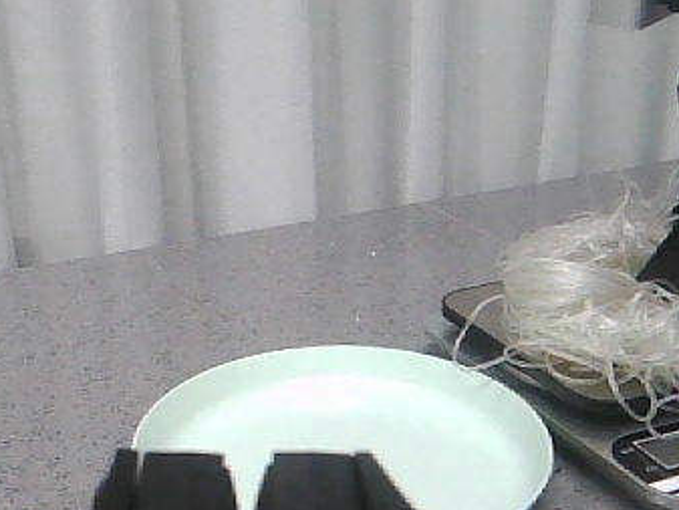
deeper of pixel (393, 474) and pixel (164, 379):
pixel (164, 379)
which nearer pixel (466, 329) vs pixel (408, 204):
pixel (466, 329)
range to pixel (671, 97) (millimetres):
955
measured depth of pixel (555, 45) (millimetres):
869
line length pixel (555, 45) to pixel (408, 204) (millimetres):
184
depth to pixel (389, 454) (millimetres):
453
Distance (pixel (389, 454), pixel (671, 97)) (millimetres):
621
